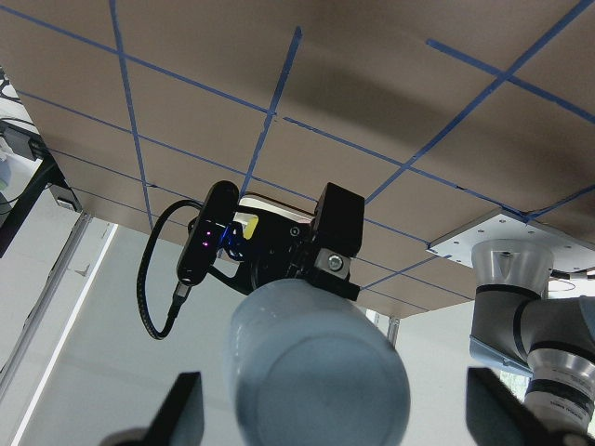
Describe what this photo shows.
A wrist or gripper camera view of a brown table marked with a blue tape grid, with a robot arm fitted with a black gripper and camera, part of another grey arm at right, and a blurry pale rounded object up close.
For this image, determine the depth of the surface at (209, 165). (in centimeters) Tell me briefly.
90.4 cm from the camera.
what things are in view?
Robot arms, black gripper, cabled camera, blue-taped table, blurry pale rounded object
